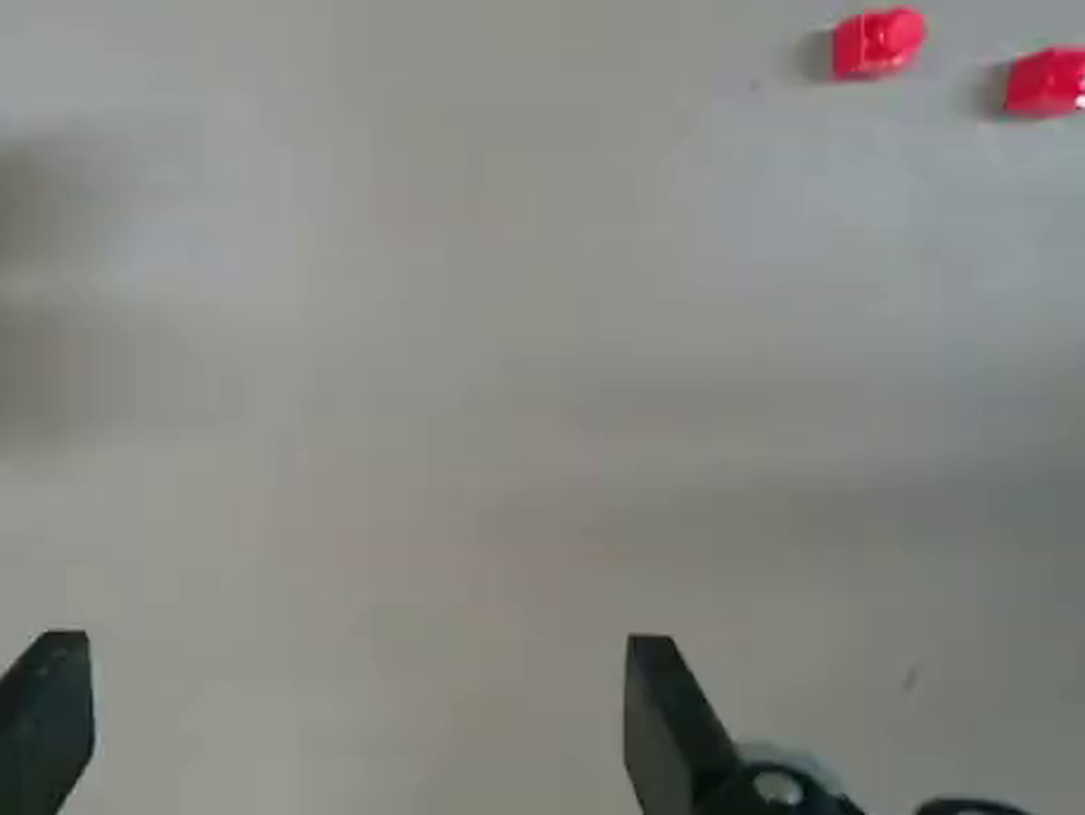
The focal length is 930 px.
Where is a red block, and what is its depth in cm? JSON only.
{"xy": [1055, 81], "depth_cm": 54.0}
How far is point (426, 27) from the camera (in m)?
0.579
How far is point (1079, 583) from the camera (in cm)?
59.8
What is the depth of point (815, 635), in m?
0.601
